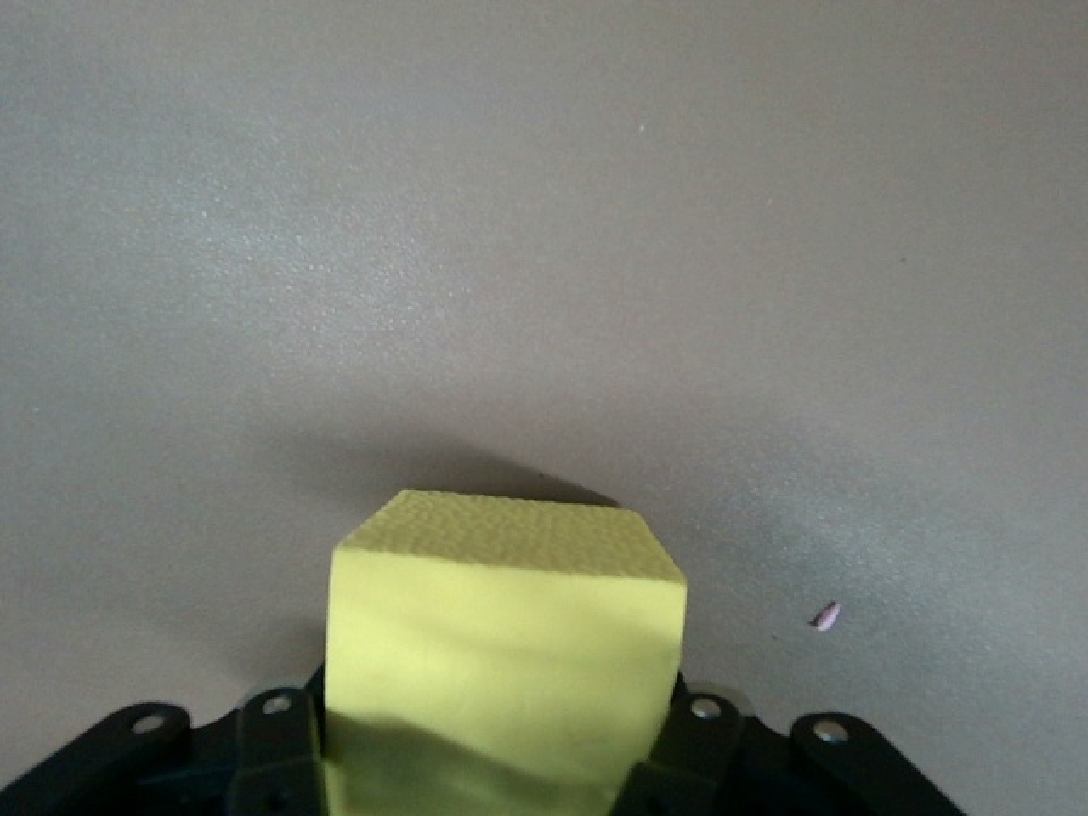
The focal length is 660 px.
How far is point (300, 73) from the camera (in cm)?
16.1
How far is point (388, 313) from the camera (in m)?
0.166
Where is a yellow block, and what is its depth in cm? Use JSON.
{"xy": [507, 629], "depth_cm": 11.1}
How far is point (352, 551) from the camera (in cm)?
10.9
